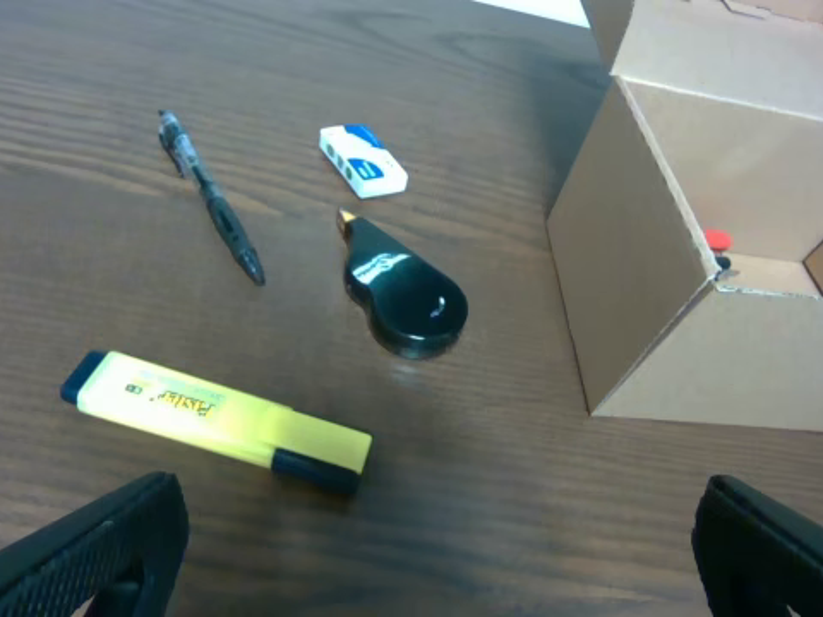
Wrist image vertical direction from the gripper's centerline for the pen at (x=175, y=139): up
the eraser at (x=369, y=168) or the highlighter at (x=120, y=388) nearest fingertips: highlighter
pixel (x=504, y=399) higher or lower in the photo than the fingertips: higher
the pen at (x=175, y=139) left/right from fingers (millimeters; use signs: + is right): -145
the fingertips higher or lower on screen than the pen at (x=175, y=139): lower
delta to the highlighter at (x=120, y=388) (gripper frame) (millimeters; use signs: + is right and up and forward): (-117, -45, 101)
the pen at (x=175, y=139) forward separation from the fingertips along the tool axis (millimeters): 246
